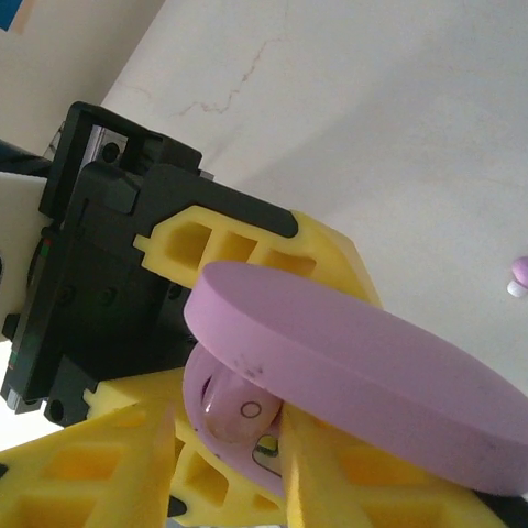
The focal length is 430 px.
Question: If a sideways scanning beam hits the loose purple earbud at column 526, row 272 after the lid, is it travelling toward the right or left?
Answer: right

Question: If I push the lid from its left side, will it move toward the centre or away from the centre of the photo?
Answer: away from the centre

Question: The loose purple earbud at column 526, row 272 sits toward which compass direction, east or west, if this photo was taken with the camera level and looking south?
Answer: west

